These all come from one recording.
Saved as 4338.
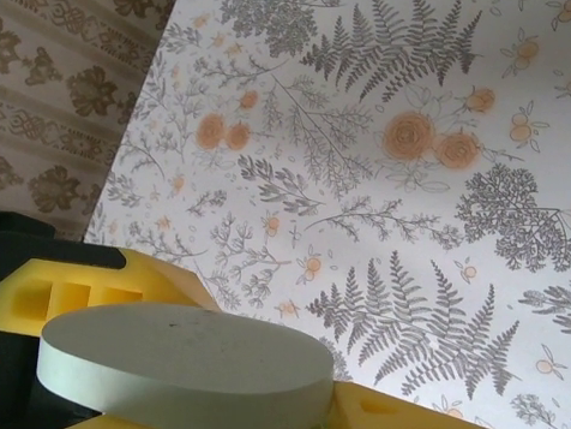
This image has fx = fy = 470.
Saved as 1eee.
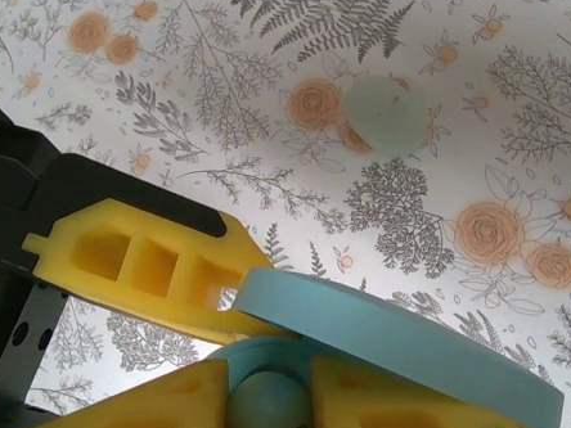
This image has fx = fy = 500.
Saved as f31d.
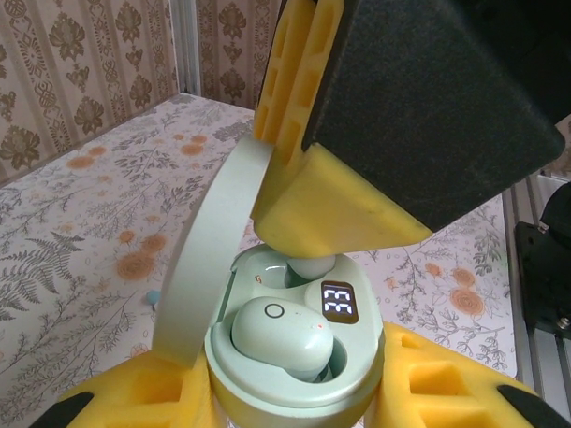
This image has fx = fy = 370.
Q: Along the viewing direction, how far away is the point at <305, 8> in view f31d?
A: 0.091 m
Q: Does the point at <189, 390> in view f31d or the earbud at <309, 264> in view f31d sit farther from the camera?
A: the earbud at <309, 264> in view f31d
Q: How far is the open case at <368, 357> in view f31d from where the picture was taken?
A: 0.074 m
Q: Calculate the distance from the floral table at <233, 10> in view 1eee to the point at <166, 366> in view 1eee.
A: 0.277 m
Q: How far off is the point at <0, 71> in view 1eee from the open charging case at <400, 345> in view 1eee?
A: 0.478 m
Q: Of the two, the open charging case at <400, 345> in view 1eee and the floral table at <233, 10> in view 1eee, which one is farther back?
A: the floral table
